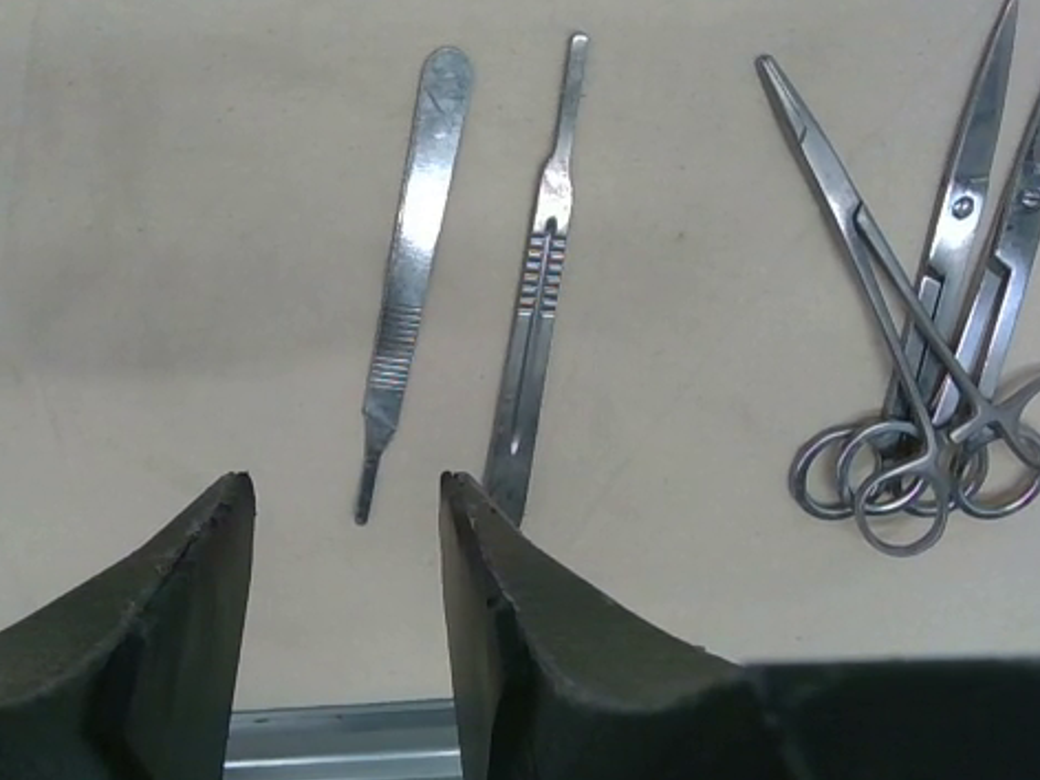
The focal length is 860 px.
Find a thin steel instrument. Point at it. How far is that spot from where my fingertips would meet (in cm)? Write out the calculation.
Where the fingertips would meet: at (347, 486), depth: about 14.8 cm
Thin steel instrument: at (448, 78), depth: about 19.1 cm
Ahead = object depth - fingertip depth = 19.1 - 14.8 = 4.3 cm
Right of the fingertips: about 2.0 cm
Down from the fingertips: about -8.4 cm
Distance = sqrt(ahead^2 + right^2 + down^2) = sqrt(4.3^2 + 2.0^2 + (-8.4)^2) = 9.6 cm
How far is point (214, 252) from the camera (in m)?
0.21
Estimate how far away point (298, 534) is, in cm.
23.9
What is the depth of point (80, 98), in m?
0.19
